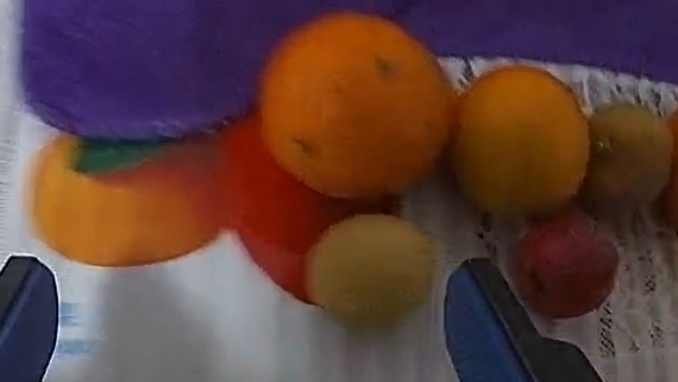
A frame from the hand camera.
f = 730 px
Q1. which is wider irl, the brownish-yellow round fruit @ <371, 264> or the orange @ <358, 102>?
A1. the orange

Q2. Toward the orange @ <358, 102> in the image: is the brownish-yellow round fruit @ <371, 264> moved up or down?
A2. up

